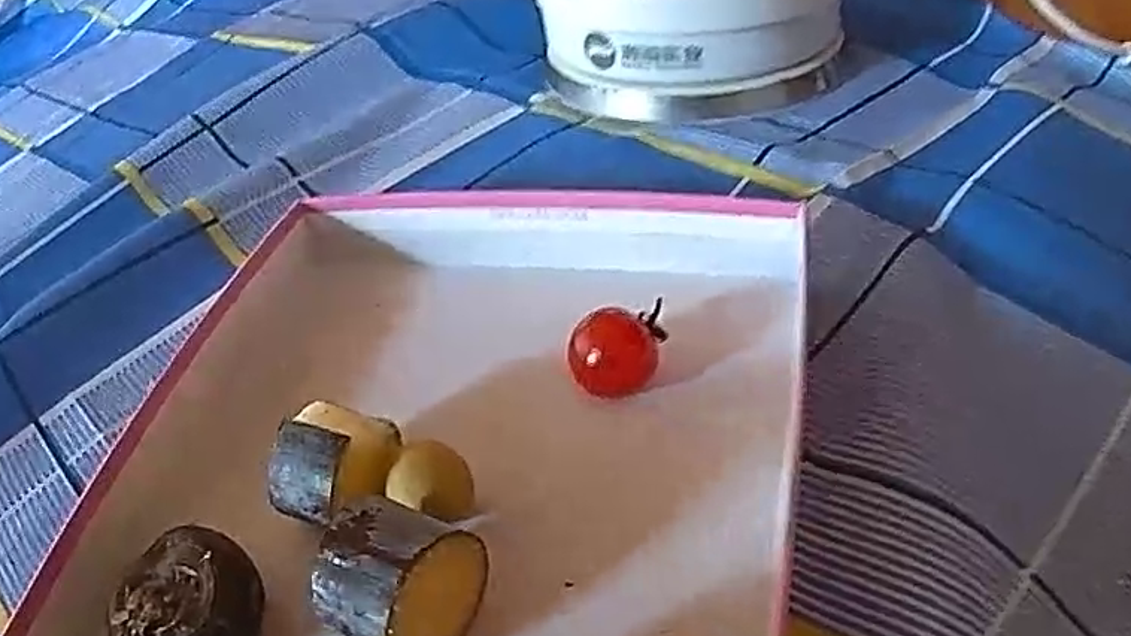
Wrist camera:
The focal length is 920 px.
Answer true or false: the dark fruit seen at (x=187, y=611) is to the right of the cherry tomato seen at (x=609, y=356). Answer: false
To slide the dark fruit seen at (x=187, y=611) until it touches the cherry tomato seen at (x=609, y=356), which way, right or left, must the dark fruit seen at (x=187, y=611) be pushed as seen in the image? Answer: right
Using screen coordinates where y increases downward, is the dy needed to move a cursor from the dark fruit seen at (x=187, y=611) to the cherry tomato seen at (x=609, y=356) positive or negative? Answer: negative
